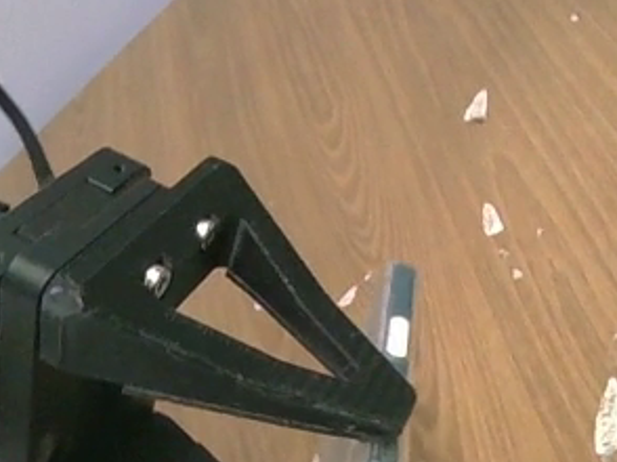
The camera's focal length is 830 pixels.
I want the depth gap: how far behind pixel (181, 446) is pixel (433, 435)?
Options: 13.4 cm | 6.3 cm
6.3 cm
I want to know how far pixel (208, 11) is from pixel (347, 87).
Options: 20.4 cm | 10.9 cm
20.4 cm
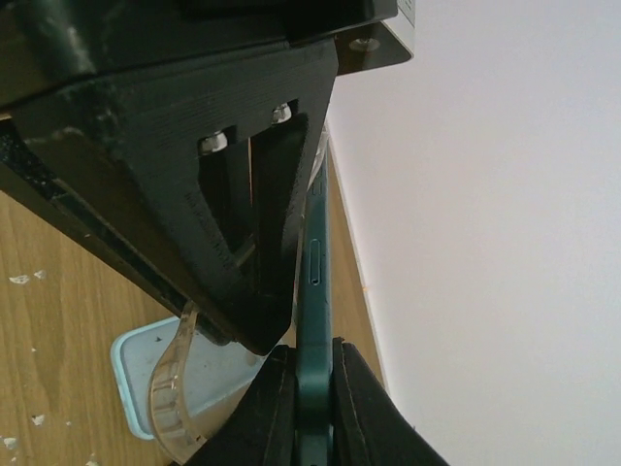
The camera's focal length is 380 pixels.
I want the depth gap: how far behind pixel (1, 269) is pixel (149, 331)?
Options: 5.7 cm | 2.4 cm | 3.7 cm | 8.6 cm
5.7 cm
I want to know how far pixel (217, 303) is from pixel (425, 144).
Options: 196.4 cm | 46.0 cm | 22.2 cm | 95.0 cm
46.0 cm
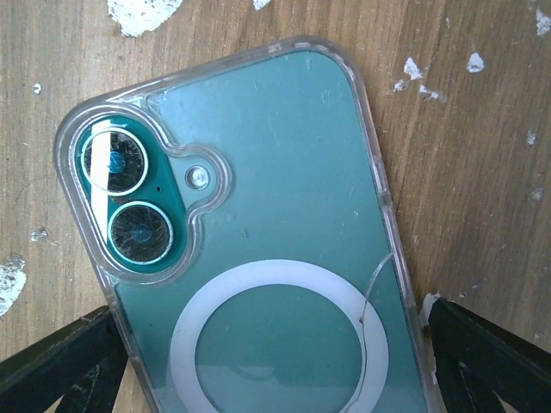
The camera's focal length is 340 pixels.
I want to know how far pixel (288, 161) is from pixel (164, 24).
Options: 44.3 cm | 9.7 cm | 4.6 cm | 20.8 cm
4.6 cm
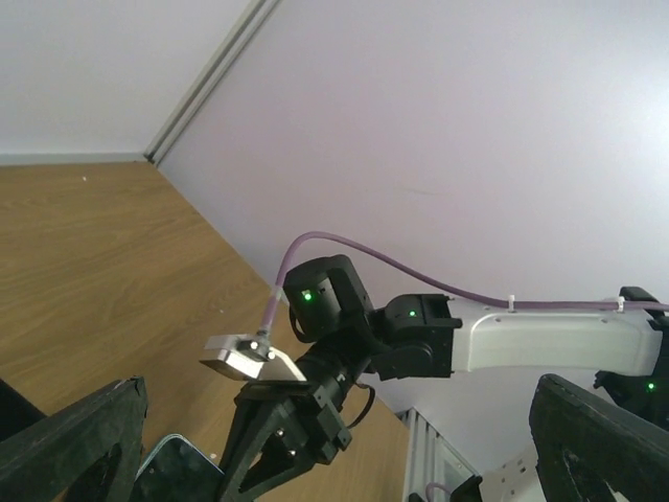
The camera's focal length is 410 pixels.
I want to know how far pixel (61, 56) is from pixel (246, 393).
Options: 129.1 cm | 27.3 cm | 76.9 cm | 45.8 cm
45.8 cm
